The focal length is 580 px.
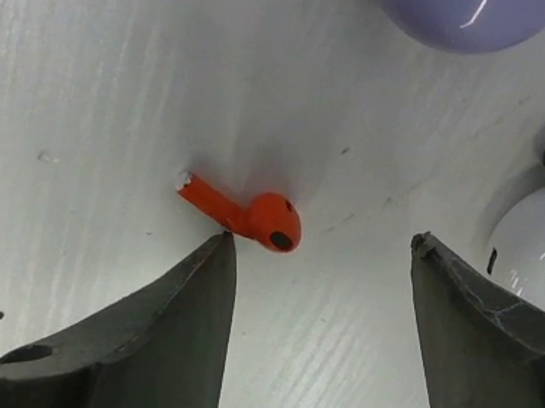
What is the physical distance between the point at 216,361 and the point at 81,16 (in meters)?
0.08

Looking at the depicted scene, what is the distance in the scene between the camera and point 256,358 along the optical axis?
180 millimetres

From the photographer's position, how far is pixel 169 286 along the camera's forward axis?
0.11 meters

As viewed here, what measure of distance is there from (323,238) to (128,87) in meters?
0.07

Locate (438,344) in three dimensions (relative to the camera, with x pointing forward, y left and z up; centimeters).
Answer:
(11.2, -3.3, -2.8)

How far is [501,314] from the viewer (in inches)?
3.47

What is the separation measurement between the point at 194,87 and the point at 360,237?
62mm

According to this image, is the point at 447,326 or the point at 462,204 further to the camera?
the point at 462,204

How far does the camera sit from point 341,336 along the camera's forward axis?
0.590 ft

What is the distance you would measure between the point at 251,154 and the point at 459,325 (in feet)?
0.22

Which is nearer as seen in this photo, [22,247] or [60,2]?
[60,2]

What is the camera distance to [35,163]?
5.30 inches

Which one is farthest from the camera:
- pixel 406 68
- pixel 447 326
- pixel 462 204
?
pixel 462 204

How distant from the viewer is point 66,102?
5.02 inches

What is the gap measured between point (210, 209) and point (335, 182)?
3.2 cm

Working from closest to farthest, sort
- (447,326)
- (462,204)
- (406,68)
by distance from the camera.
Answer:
1. (447,326)
2. (406,68)
3. (462,204)

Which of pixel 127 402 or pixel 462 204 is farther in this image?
pixel 462 204

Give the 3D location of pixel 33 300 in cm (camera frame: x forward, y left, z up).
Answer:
(15.6, 6.1, -2.5)

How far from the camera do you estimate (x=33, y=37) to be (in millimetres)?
119

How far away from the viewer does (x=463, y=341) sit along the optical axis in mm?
91

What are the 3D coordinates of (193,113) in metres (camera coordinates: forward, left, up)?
(0.133, 0.018, 0.021)

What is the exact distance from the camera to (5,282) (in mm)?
151

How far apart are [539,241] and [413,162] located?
0.04m
